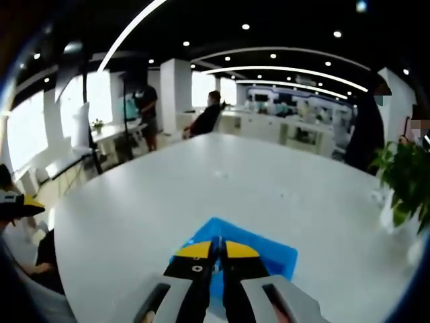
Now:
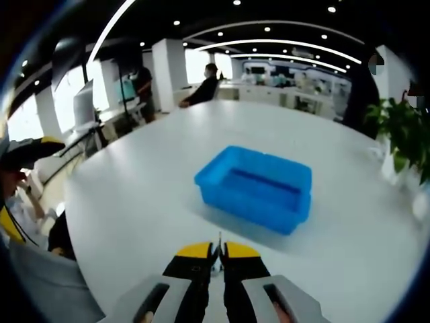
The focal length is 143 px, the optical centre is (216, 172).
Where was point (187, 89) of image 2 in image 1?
[190, 114]
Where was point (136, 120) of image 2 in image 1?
[136, 139]
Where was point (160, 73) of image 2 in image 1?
[166, 94]
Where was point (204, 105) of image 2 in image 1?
[204, 138]
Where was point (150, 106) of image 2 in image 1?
[151, 127]
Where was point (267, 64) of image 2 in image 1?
[270, 91]
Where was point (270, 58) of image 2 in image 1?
[274, 86]
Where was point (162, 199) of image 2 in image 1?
[145, 260]
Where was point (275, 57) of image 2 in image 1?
[279, 84]
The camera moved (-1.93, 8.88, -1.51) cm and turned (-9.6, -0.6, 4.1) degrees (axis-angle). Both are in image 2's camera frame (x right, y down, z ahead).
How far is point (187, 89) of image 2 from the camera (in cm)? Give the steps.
Match in image 1: (190, 114)
Lens distortion: too large to triangulate
Depth by eye ≈ 301.0 cm
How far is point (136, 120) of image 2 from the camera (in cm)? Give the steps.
Match in image 1: (136, 139)
Lens distortion: too large to triangulate
Depth by eye ≈ 184.6 cm
